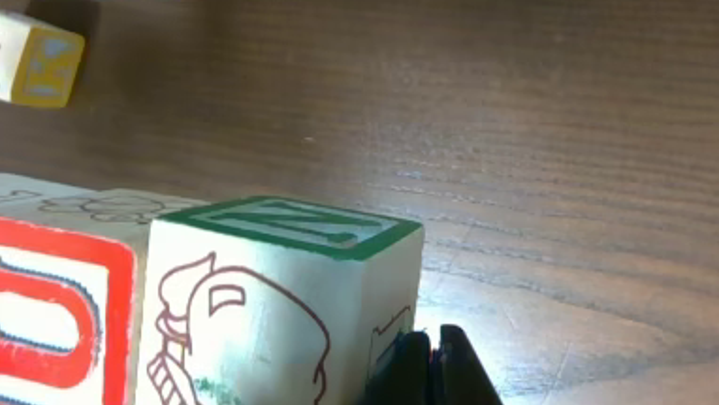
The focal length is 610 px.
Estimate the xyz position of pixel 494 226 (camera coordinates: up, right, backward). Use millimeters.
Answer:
(-9, 49, -219)

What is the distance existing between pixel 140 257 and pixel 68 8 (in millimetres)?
207

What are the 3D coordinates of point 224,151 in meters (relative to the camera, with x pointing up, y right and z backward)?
(0.020, -0.051, -0.239)

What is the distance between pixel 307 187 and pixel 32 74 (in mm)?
107

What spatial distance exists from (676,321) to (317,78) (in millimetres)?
155

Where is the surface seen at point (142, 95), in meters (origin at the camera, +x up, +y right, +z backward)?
(0.042, -0.084, -0.245)

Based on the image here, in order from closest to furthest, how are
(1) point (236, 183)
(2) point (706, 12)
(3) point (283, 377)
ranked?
1. (3) point (283, 377)
2. (2) point (706, 12)
3. (1) point (236, 183)

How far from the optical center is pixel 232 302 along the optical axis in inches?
2.94

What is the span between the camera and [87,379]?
3.29 inches

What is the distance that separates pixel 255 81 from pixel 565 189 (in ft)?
0.398

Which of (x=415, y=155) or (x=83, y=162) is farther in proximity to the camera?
(x=83, y=162)

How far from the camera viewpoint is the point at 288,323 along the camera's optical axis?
73 millimetres

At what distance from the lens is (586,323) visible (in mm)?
215

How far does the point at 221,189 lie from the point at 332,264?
0.179 metres

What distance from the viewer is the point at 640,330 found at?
211mm

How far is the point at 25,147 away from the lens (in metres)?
0.259

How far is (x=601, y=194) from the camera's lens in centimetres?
20.8

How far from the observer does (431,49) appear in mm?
216

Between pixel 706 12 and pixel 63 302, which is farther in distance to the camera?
pixel 706 12

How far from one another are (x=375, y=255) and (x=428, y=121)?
0.151 meters

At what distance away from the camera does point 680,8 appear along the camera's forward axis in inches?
7.64

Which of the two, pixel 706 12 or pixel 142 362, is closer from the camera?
pixel 142 362

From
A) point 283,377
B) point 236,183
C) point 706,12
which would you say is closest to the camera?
point 283,377
